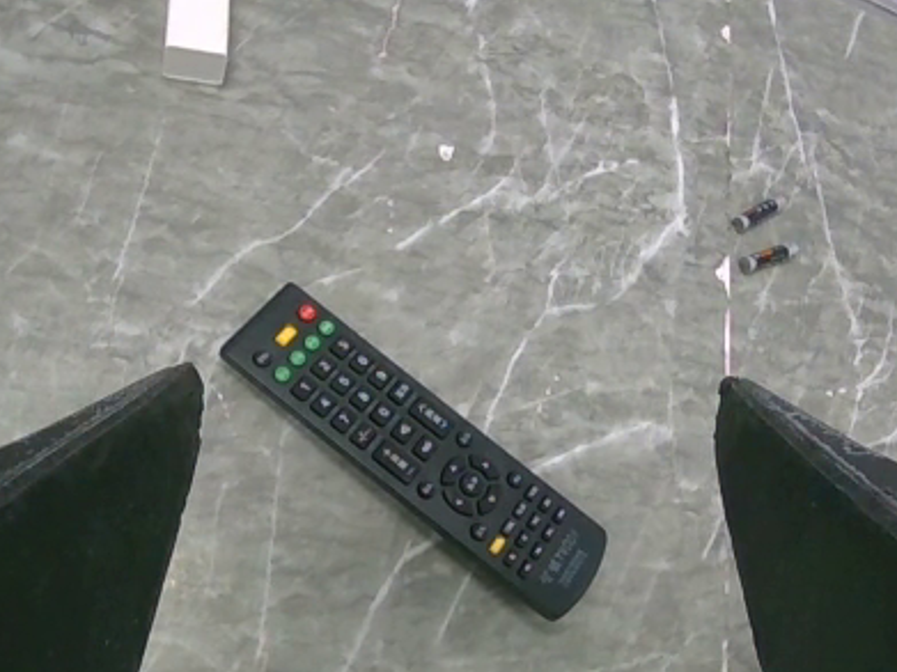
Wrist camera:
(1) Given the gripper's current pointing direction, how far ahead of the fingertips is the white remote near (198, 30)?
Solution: The white remote near (198, 30): 28.8cm.
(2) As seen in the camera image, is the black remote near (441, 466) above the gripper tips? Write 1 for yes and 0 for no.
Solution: 0.
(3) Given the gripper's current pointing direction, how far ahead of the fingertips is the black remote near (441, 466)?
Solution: The black remote near (441, 466): 10.5cm.
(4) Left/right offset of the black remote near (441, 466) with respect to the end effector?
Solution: 1.7cm left, approximately.
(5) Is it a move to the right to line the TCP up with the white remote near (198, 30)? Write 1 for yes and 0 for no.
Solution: 0
